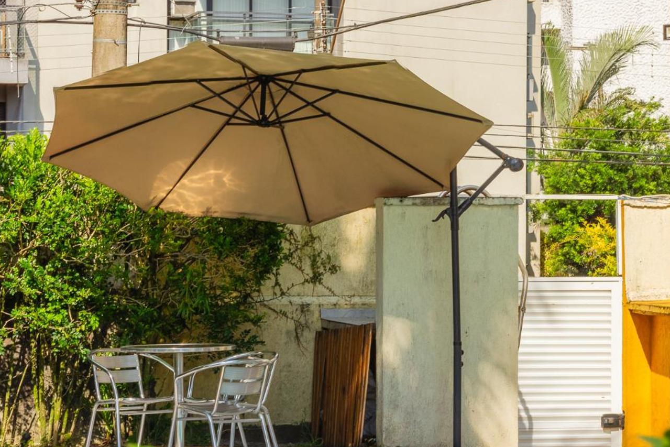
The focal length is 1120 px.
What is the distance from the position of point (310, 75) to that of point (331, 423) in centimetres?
306

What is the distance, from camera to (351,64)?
6733 mm

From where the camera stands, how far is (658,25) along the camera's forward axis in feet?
115

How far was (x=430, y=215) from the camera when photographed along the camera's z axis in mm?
8444

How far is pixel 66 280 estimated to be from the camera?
822 cm

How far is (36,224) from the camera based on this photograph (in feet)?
26.5

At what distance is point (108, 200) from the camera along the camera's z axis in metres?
8.35

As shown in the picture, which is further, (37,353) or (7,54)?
(7,54)

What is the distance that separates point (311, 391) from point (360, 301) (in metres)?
0.90

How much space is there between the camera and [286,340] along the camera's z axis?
9.63 meters

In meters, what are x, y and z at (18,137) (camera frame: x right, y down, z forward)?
(-2.28, -0.62, 8.24)

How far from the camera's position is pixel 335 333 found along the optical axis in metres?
9.15

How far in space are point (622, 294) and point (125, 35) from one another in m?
5.91

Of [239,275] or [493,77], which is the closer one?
[239,275]

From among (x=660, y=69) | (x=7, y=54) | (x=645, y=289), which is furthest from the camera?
(x=660, y=69)

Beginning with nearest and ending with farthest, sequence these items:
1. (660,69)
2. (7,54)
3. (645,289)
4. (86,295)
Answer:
1. (86,295)
2. (645,289)
3. (7,54)
4. (660,69)

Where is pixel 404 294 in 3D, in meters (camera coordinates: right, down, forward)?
(0.52, 0.53, 8.33)

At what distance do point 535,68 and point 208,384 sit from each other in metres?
20.7

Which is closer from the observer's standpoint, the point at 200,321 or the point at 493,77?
the point at 200,321

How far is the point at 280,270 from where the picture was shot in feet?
31.5

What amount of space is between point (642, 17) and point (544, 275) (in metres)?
12.7

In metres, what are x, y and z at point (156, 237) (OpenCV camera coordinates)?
(-1.33, 0.11, 8.45)

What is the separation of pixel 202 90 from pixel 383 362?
7.85ft
